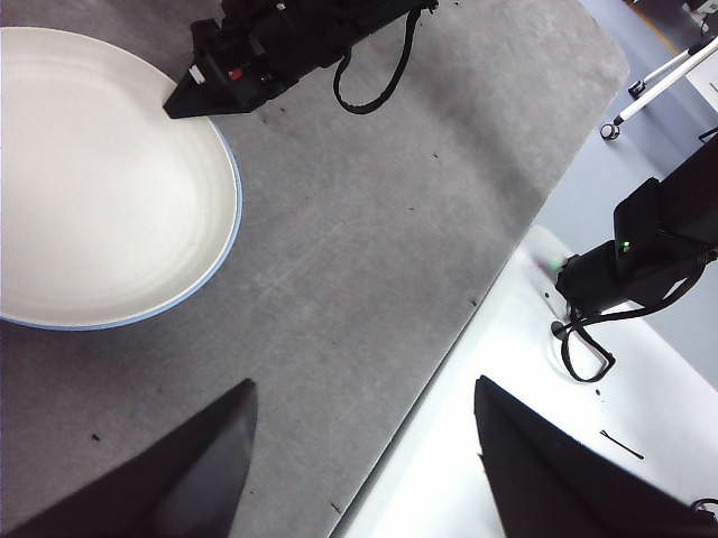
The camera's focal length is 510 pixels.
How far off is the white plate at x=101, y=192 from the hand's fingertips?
About 27.5 centimetres.

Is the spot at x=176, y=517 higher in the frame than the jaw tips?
No.

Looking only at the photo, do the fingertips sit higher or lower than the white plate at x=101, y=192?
Lower.

